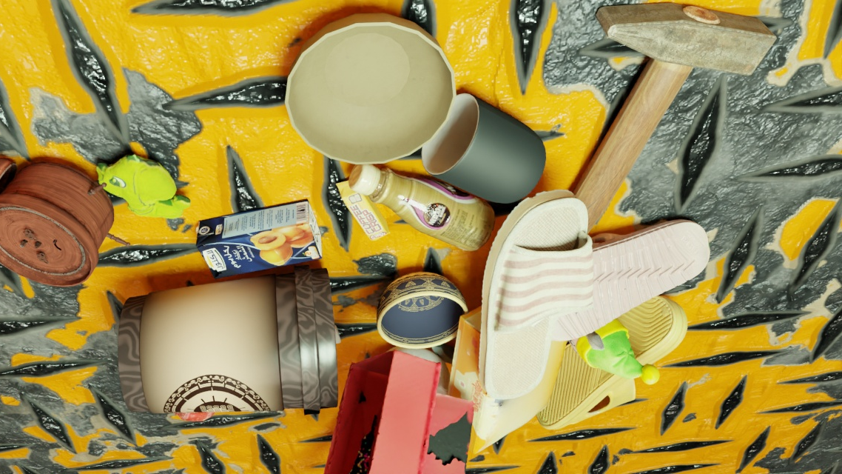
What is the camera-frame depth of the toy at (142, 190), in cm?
70.1
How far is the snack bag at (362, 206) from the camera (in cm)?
75.7
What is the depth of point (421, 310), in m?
0.817
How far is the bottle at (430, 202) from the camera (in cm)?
72.7
